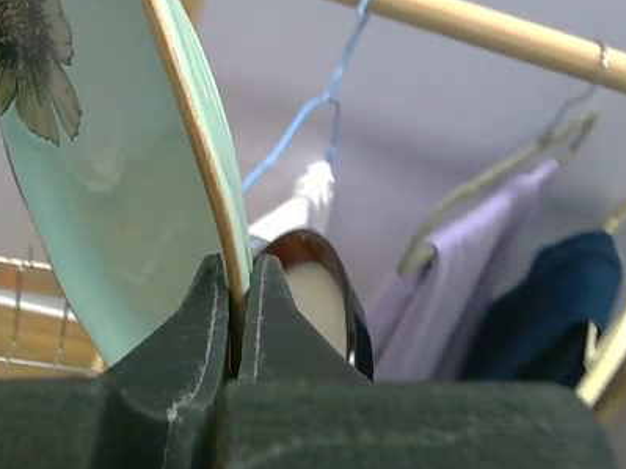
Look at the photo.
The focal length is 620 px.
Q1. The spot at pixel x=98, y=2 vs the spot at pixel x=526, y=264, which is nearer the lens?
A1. the spot at pixel x=98, y=2

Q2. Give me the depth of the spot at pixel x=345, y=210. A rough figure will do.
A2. around 29 in

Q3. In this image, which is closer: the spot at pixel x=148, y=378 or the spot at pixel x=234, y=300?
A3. the spot at pixel x=148, y=378

